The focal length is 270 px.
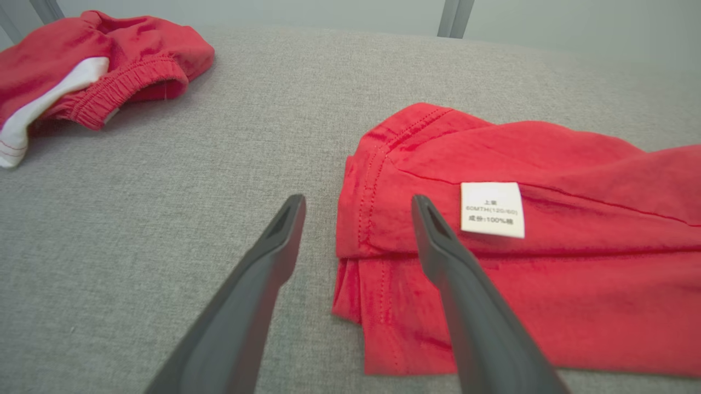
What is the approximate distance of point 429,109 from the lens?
0.175 metres

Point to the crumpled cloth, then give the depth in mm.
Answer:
(93, 70), 180 mm

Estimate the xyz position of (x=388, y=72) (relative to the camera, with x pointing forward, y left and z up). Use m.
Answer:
(0.262, -0.038, 0.115)

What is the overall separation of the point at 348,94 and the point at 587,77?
27.6 cm

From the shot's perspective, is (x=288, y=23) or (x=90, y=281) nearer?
(x=90, y=281)

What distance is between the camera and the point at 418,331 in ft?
0.376

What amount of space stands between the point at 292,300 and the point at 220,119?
0.150 meters

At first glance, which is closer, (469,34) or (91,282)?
(91,282)

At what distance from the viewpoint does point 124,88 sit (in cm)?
17.7

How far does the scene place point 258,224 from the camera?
0.149m

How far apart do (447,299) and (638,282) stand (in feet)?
0.405

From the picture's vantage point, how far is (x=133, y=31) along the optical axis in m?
0.215

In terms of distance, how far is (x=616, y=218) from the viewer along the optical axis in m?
0.131

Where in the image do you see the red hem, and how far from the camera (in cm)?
(367, 218), 12.4 cm

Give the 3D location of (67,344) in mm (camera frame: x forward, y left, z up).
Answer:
(112, 128, -71)

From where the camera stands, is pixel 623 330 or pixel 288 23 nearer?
pixel 623 330

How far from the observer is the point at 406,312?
0.118 m

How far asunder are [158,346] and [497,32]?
0.834 meters

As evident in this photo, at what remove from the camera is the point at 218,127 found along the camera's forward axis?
0.196 m
